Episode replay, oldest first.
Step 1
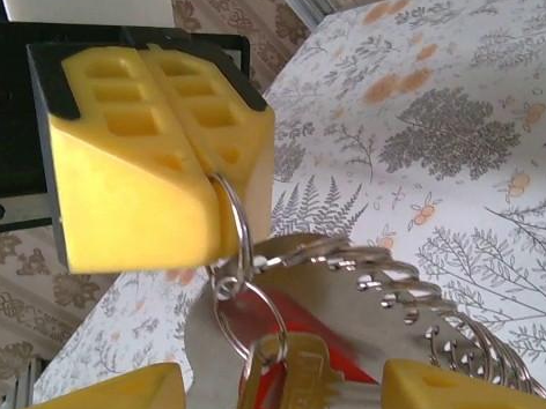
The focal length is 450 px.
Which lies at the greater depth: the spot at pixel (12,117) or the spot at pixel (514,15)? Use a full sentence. In terms of distance to the camera, between the spot at pixel (12,117) and the spot at pixel (514,15) the larger belongs to the spot at pixel (514,15).
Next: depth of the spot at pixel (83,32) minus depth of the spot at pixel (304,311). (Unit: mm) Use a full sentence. The distance from the camera to the spot at pixel (83,32) minus the distance to the spot at pixel (304,311) comes out to 38 mm.
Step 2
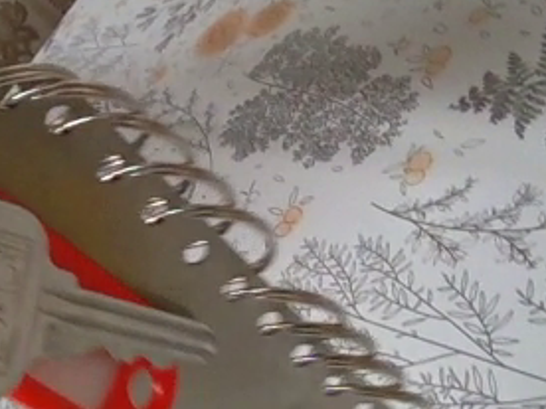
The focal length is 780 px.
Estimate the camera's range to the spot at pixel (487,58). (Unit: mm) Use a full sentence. From where the picture was taken, the spot at pixel (487,58) is about 343 mm away.
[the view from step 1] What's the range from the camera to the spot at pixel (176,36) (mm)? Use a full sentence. The spot at pixel (176,36) appears at a camera distance of 133 mm.
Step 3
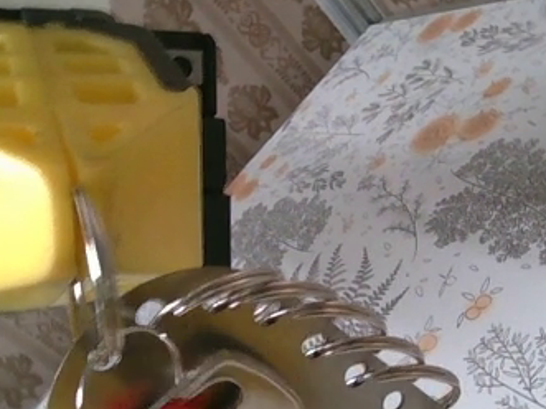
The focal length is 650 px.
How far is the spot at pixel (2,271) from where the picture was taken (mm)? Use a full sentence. Looking through the camera, the spot at pixel (2,271) is about 87 mm away.
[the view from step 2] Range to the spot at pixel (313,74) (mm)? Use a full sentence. The distance from the camera to the spot at pixel (313,74) is 412 mm.
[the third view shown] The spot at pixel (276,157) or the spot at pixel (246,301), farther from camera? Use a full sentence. Of the spot at pixel (276,157) and the spot at pixel (246,301), the one farther from the camera is the spot at pixel (276,157).
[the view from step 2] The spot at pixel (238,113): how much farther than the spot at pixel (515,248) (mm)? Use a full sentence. Along the optical axis, the spot at pixel (238,113) is offset behind the spot at pixel (515,248) by 153 mm.
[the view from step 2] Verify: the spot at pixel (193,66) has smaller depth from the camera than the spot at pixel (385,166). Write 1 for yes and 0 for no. 0
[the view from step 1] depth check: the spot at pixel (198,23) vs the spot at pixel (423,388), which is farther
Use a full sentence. Of the spot at pixel (198,23) and the spot at pixel (423,388), the camera is farther from the spot at pixel (198,23).
